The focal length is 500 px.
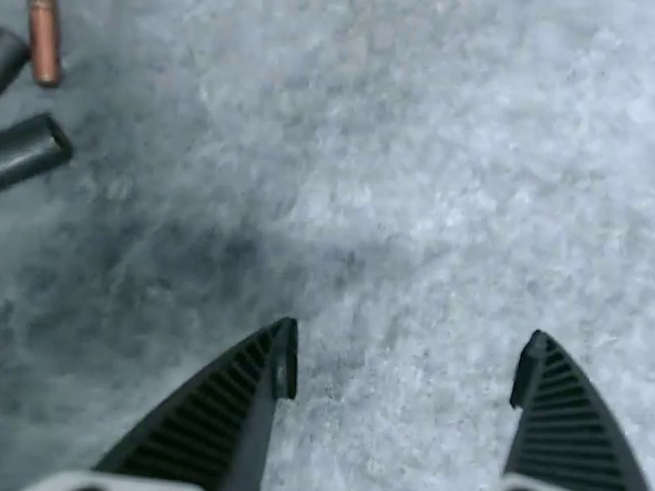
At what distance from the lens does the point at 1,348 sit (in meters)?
0.170

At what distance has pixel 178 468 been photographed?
3.11 inches

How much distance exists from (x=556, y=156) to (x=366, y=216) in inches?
2.99

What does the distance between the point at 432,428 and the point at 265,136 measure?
0.390ft

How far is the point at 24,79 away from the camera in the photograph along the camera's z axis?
0.622 ft

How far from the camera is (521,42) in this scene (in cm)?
19.5

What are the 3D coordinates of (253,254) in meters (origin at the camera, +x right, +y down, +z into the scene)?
(-0.026, 0.003, 0.177)

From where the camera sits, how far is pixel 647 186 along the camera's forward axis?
0.187 meters

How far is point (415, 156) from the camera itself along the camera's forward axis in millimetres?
184

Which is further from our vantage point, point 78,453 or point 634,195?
point 634,195

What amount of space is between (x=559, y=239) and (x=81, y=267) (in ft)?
0.558

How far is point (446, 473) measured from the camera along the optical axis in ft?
0.547

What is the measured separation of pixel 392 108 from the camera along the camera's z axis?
18.8 cm

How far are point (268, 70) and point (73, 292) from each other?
0.107 metres

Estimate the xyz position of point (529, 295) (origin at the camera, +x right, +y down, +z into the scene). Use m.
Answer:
(0.072, 0.018, 0.178)

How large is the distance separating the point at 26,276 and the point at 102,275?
26mm

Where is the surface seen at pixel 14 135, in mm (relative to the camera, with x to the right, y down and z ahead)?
(-108, -38, 175)

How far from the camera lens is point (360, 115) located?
0.187 meters

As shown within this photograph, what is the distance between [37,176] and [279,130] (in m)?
0.088
